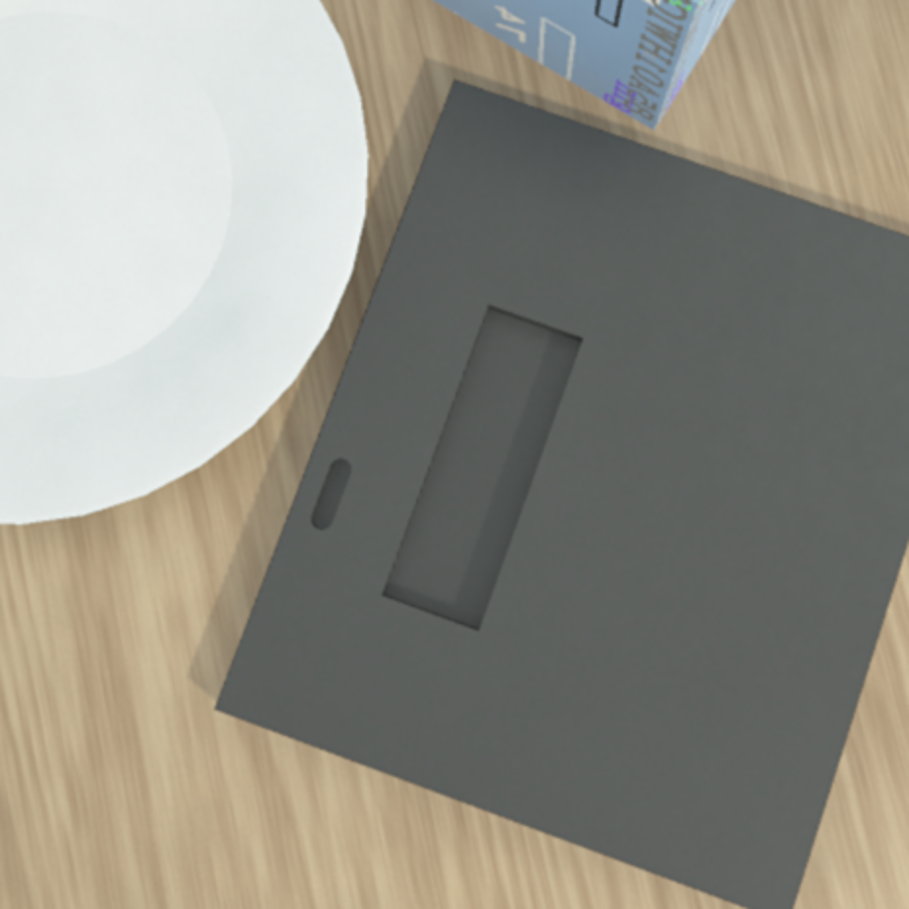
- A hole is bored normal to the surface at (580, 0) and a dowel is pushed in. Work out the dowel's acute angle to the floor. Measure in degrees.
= 0
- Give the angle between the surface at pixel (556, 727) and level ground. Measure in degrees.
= 0
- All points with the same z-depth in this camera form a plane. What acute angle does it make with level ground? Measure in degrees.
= 5
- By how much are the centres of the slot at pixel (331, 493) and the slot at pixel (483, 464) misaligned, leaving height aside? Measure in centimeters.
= 4.5
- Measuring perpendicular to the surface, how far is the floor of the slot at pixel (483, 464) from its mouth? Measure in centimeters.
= 0.7
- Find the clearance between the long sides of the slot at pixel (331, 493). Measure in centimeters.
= 0.7
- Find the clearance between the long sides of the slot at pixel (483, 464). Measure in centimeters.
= 3.0
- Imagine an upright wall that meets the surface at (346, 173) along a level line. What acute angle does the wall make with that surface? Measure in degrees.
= 67
